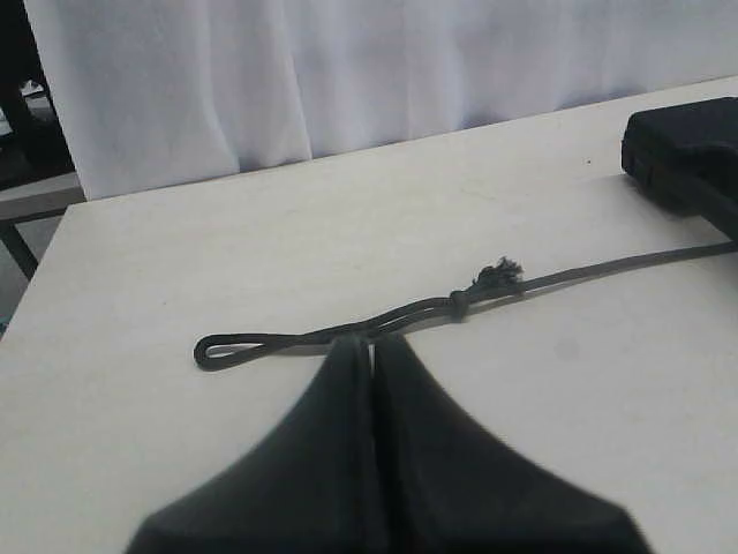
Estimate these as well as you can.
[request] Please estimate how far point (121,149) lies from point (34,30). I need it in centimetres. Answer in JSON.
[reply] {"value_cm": 13.8}
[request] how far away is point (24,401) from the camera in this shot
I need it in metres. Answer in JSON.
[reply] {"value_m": 0.395}
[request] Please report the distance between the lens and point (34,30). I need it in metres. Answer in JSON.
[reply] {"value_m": 0.552}
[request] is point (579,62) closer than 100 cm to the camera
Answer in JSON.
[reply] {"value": true}
